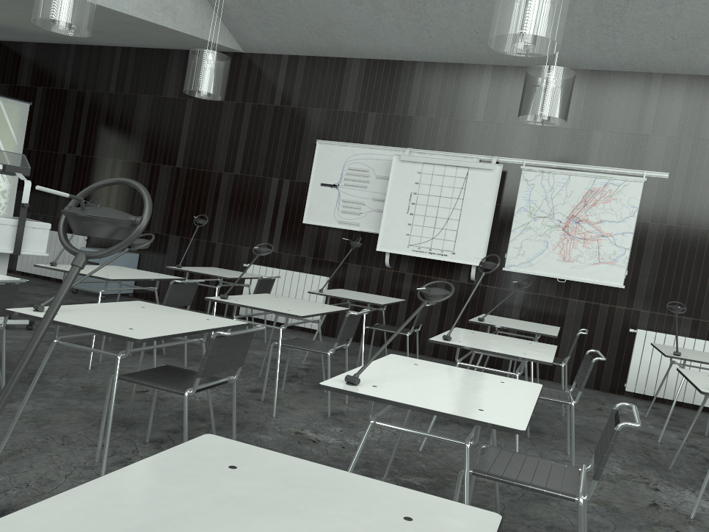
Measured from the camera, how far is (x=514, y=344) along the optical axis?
13.5 feet

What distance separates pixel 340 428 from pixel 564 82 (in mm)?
2924

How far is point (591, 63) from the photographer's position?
6.65 m

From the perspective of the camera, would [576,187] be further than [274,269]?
No

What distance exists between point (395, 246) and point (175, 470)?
5896 millimetres

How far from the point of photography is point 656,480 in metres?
3.93

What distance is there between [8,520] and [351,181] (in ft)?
21.8

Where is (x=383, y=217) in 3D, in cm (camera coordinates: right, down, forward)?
(32, -54, 716)

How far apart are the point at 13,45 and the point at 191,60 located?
513 cm

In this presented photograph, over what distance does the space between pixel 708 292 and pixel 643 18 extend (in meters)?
2.67

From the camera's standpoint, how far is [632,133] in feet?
21.6

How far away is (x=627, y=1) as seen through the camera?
5712 millimetres

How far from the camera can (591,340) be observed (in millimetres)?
6659

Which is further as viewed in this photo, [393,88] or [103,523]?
[393,88]

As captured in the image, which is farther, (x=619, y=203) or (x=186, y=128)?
(x=186, y=128)

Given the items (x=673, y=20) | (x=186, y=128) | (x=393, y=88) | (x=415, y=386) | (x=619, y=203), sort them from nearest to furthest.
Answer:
(x=415, y=386), (x=673, y=20), (x=619, y=203), (x=393, y=88), (x=186, y=128)

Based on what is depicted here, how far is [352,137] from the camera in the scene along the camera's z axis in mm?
7560

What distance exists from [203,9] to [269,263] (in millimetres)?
2949

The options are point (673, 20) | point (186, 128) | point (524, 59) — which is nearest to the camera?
point (673, 20)

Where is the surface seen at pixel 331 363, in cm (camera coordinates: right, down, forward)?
(-21, 90, 604)

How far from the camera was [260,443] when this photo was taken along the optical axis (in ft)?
11.6

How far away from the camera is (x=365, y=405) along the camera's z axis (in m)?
4.68

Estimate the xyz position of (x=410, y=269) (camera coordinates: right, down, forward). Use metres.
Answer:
(0.63, 0.04, 7.28)
